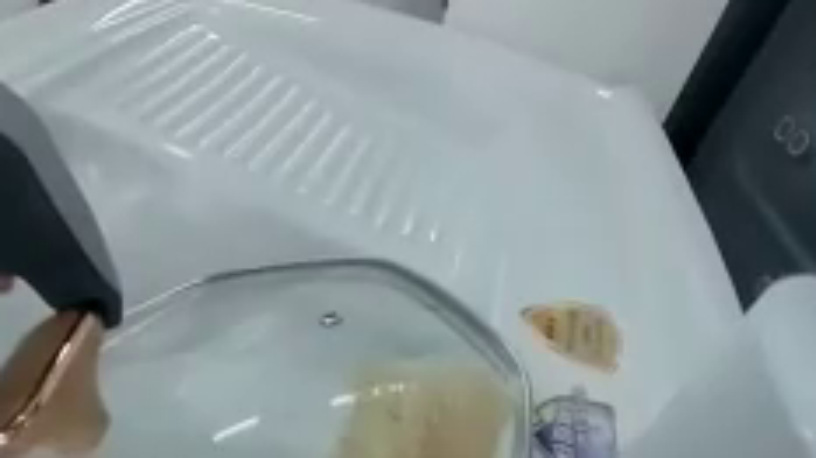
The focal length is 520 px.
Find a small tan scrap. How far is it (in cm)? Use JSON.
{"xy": [572, 337], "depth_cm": 22.2}
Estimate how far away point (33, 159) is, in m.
0.160
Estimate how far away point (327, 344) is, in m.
0.328
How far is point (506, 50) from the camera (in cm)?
43.8
